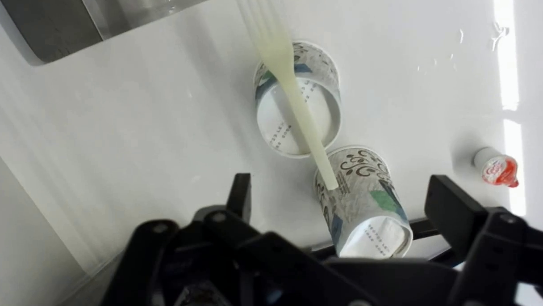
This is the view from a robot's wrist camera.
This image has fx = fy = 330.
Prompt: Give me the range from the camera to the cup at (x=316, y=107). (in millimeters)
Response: 228 mm

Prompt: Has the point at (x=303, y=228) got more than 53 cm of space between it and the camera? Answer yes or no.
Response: no

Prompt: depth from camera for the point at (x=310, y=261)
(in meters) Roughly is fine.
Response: 0.09 m

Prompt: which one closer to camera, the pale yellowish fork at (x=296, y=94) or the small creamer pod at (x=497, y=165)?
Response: the pale yellowish fork

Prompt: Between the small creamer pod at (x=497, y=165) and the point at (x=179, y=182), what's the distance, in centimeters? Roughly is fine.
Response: 34 cm

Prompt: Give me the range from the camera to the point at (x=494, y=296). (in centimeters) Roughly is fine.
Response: 7 cm

